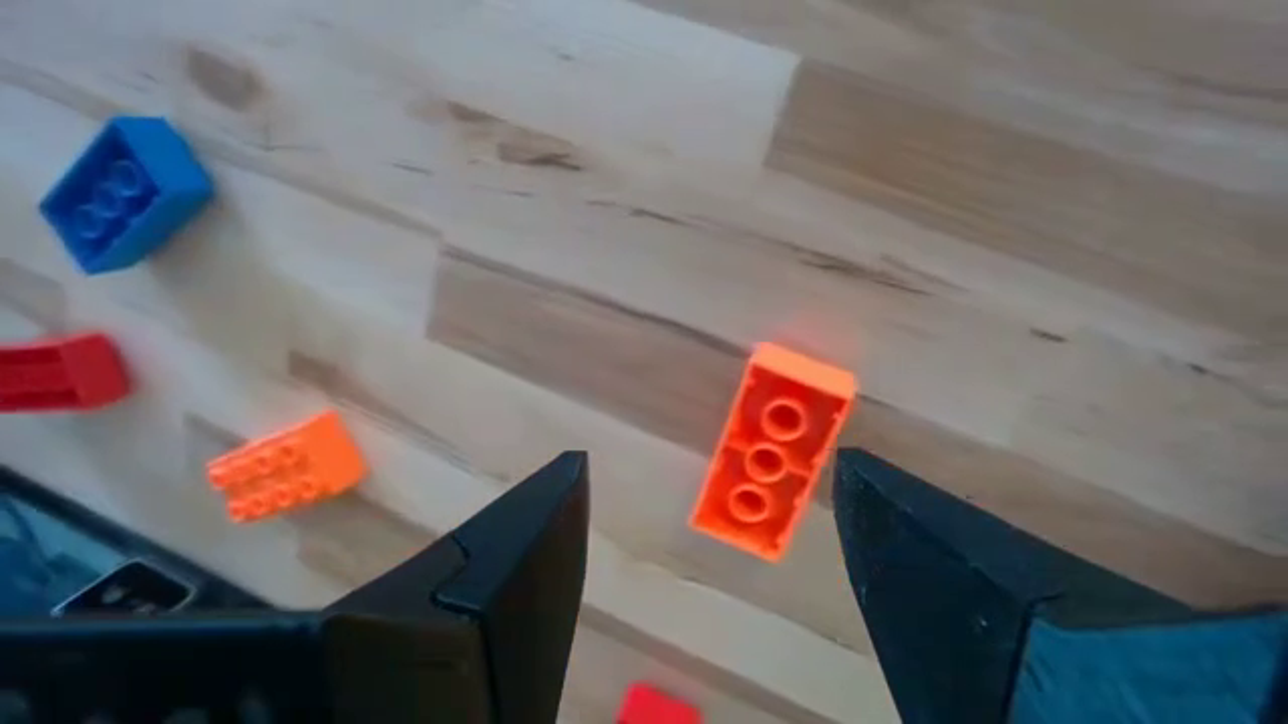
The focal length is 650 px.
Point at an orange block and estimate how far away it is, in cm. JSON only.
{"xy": [793, 401], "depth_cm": 19.6}
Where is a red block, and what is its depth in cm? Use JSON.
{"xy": [65, 373], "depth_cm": 28.8}
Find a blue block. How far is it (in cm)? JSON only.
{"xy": [135, 188], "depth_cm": 24.5}
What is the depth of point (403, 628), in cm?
4.5
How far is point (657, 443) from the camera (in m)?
0.242
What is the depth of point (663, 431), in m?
0.240
